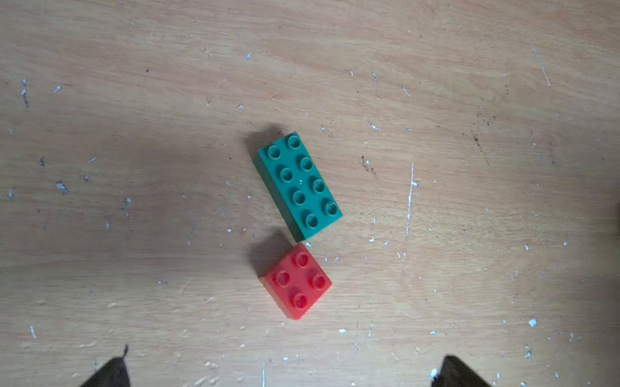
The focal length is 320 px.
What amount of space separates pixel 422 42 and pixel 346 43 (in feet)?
0.28

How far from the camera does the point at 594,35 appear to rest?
0.43 meters

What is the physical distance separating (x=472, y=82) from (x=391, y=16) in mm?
100

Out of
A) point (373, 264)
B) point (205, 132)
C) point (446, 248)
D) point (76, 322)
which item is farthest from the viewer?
point (446, 248)

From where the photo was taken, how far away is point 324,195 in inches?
8.57

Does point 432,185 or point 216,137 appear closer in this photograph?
point 216,137

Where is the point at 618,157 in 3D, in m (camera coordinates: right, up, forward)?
(0.333, 0.037, 0.385)

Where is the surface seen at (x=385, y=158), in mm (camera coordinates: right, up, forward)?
(60, 27, 267)

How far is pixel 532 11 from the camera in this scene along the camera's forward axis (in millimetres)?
400

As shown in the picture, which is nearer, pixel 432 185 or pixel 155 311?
pixel 155 311

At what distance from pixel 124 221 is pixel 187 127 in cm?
7.1

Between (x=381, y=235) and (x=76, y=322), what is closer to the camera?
(x=76, y=322)

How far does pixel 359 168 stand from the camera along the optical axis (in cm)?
25.6

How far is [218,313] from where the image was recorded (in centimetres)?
19.1

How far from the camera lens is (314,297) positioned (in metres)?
0.20

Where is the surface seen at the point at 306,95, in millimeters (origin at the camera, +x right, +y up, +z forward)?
(-4, 74, 254)

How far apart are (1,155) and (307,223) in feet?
0.61

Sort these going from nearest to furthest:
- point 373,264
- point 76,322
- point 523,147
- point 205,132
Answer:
point 76,322 → point 205,132 → point 373,264 → point 523,147

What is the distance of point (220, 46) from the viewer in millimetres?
236

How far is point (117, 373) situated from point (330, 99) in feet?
0.74

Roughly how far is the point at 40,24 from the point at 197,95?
0.358 ft

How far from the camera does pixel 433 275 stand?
0.845 ft

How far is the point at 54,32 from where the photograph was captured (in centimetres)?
19.2
